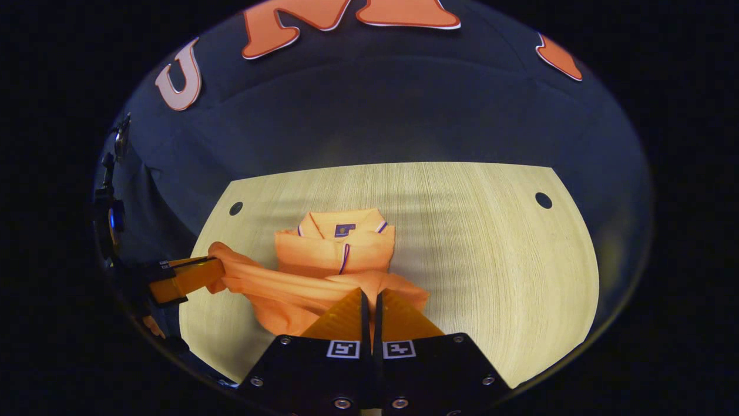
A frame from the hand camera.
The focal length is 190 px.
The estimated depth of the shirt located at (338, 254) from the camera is 11.5 in.
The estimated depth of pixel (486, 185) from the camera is 14.5 in.
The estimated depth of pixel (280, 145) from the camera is 16.4 in.
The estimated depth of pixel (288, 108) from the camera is 12.4 in.
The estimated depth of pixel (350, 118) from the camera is 13.5 in.
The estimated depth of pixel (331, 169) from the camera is 19.5 in.
